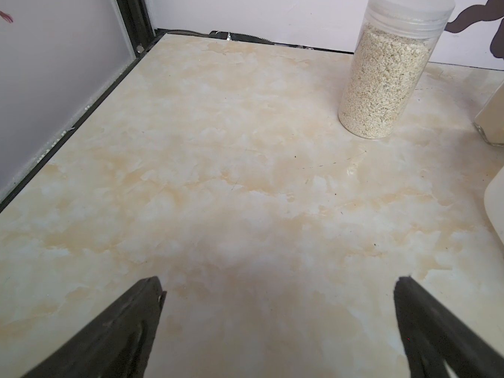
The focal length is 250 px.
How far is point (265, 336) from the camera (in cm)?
14.8
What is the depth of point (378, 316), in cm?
15.8
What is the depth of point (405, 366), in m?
0.143
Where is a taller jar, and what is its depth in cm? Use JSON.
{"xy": [407, 14], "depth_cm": 18.8}
